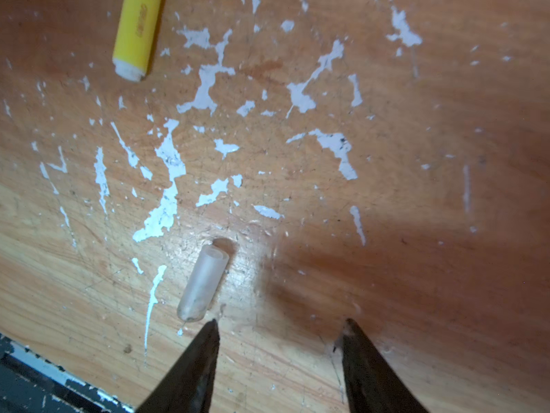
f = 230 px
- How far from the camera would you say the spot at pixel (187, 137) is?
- About 13.1 centimetres from the camera.
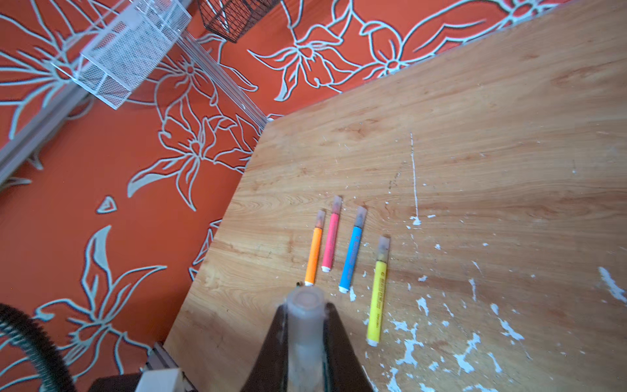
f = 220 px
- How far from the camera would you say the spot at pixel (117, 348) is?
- About 52.2 centimetres from the camera.
